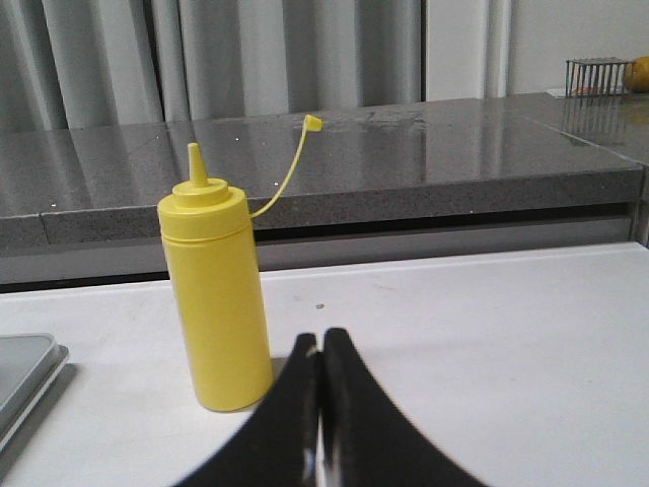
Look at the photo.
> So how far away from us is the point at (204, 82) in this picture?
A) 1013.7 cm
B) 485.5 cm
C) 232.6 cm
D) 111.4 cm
D
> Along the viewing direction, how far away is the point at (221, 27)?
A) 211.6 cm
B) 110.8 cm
B
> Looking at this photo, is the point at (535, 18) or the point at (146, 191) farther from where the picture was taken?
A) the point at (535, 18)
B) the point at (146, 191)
A
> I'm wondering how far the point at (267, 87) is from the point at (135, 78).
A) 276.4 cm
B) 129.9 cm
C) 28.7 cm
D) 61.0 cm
C
